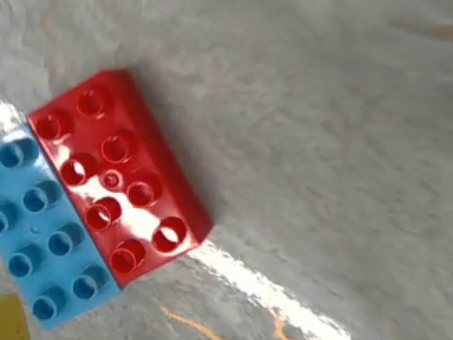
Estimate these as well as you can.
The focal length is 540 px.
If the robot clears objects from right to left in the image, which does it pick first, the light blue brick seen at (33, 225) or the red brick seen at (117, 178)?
the red brick
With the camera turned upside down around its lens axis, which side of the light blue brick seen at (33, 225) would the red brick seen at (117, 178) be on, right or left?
left
